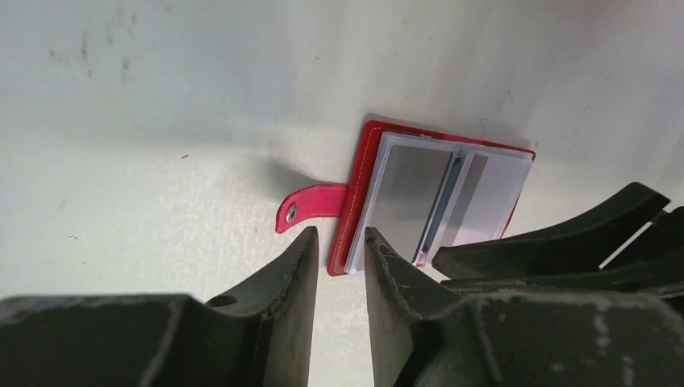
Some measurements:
**Estimate depth: the point at [129, 189]. Reply in plain English.**
15.7 centimetres from the camera.

**How far is the point at [623, 76] from where the picture was taken? Reply in plain English.**
Roughly 29.2 centimetres from the viewpoint.

**What's the depth to the point at [38, 151]? Reply in plain English.**
Somewhere near 13.6 centimetres.

**Of the point at [386, 30] and the point at [345, 242], is the latter farther from the camera? Yes or no?**
Yes.

**Which object lies further away from the lens, the point at [195, 219] or the point at [612, 18]? Reply in plain English.**
It's the point at [612, 18].

**Any idea how far the point at [623, 76] is from the point at [195, 219]? Reply in plain English.**
35.4 centimetres

**Straight-line distance, the point at [129, 189] to the point at [386, 30]? Reply in plain English.**
Around 14.8 centimetres, point to point.

